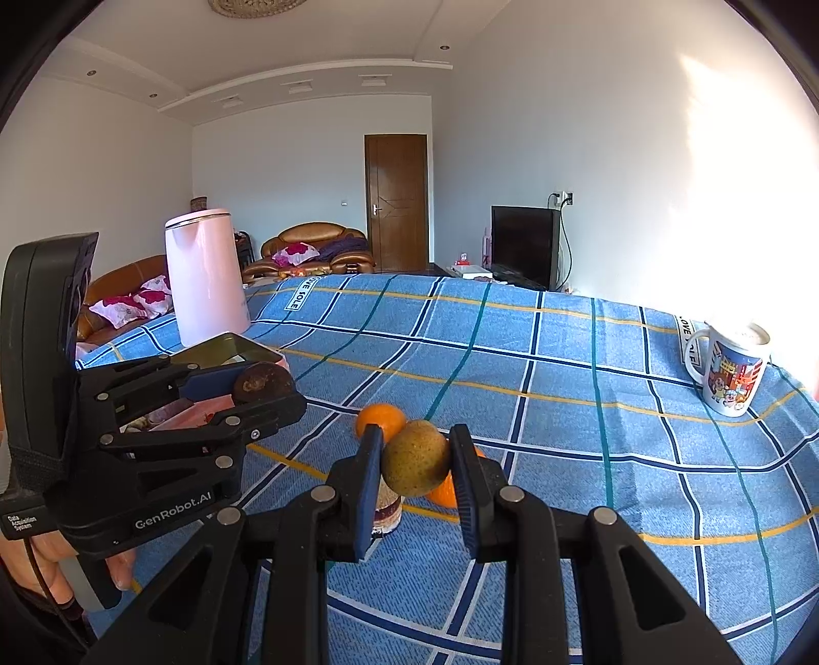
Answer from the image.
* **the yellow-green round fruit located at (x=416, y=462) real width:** 2.7 cm
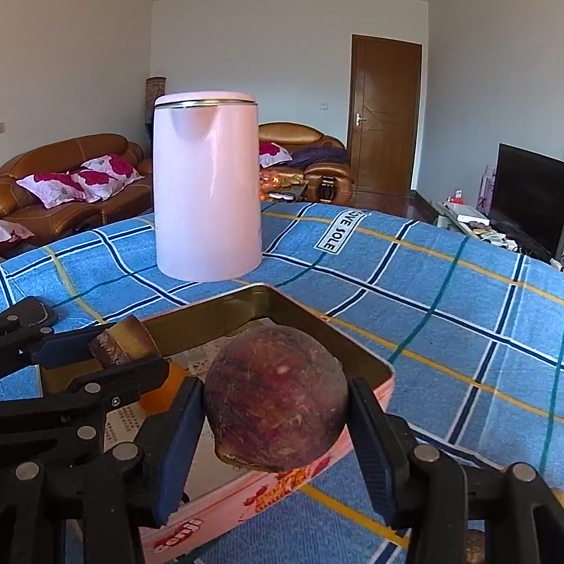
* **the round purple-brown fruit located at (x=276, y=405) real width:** 4.6 cm
